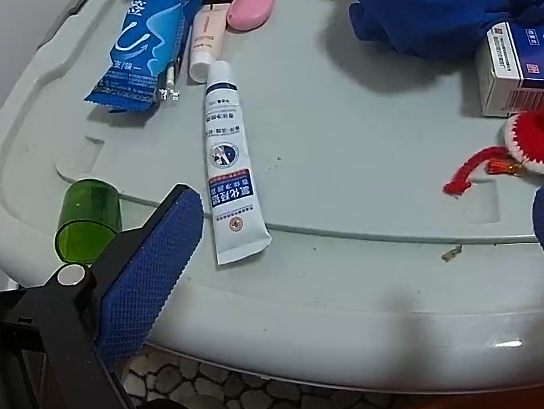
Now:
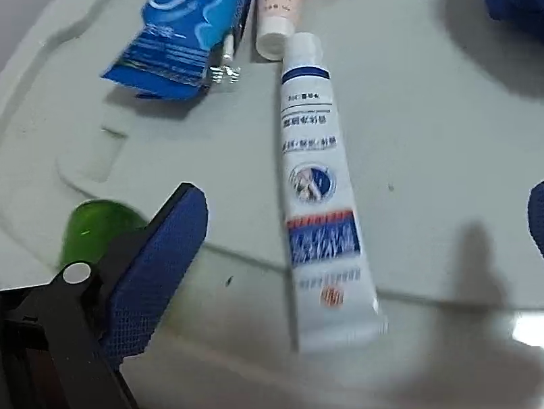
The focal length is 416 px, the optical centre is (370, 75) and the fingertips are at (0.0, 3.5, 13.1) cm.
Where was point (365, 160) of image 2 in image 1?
[262, 141]
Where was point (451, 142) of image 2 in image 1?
[323, 128]
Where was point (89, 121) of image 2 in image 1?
[76, 133]
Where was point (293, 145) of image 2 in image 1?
[212, 132]
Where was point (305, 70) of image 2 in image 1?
[220, 85]
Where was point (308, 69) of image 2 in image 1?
[222, 84]
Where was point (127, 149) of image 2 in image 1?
[104, 150]
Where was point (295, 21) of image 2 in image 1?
[216, 54]
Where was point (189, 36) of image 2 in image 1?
[143, 68]
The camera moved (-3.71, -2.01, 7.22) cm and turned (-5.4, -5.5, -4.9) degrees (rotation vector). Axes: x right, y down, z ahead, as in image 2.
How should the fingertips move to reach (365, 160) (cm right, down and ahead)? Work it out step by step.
Match in image 1: (262, 141)
Lens distortion: small
Without the rotation = (262, 141) rotated by (5.4, 5.5, 4.9) degrees = (301, 93)
Shift in y = 93 - 160 = -67 px
Pixels from centre = 93 - 75 = 18 px
Depth = (focal length * move down - pixels from centre * move ahead) / shift = (416 * (-2.01) - 18 * 7.22) / (-67) = (-836.16 - 129.96) / (-67) = -966.12 / (-67) = 14.4 cm
Right of the camera = (x - centre x) * depth / focal length = (365 - 370) * 14.4 / 416 = -0.2 cm
Down from the camera = (y - centre y) * depth / focal length = (160 - 75) * 14.4 / 416 = 2.9 cm
From the fingertips = (right, down, depth) - fingertips = (-0.2, 2.9, 14.4) - (0.0, 3.5, 13.1) = (-0.2, -0.6, 1.3) cm
Between the fingers? maybe
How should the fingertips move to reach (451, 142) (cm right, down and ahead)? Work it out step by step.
Match in image 1: (323, 128)
Lens distortion: small
Without the rotation = (323, 128) rotated by (5.4, 5.5, 4.9) degrees = (361, 86)
Shift in x = 361 - 451 = -90 px
Pixels from centre = 361 - 370 = -9 px
Depth = (focal length * move right - pixels from centre * move ahead) / shift = (416 * (-3.71) - (-9) * 7.22) / (-90) = (-1543.36 - (-64.98)) / (-90) = -1478.38 / (-90) = 16.4 cm
Right of the camera = (x - centre x) * depth / focal length = (451 - 370) * 16.4 / 416 = 3.2 cm
Down from the camera = (y - centre y) * depth / focal length = (142 - 75) * 16.4 / 416 = 2.6 cm
From the fingertips = (right, down, depth) - fingertips = (3.2, 2.6, 16.4) - (0.0, 3.5, 13.1) = (3.2, -0.9, 3.3) cm
Between the fingers? no
